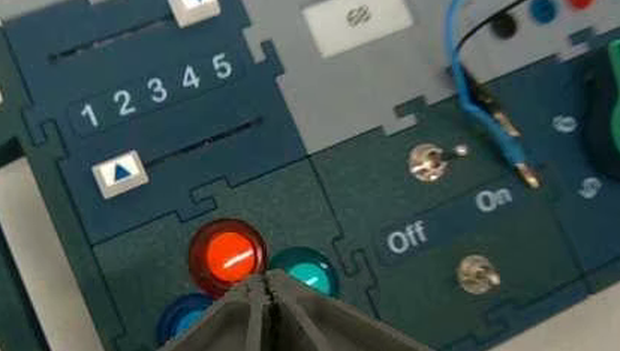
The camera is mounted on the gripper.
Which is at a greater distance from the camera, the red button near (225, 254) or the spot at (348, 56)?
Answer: Probably the spot at (348, 56).
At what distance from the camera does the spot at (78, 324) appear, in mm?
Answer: The spot at (78, 324) sits about 323 mm away.
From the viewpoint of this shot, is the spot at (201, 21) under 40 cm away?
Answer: yes
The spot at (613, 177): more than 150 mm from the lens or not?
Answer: yes
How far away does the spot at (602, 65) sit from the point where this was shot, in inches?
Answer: It's about 12.7 in away.
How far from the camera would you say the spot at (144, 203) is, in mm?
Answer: The camera is 261 mm from the spot at (144, 203).
